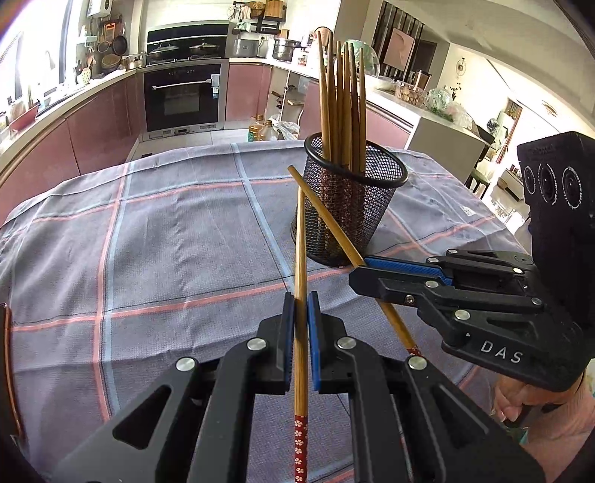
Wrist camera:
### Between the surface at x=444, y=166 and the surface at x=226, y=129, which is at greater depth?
the surface at x=226, y=129

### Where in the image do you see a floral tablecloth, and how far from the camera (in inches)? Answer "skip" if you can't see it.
skip

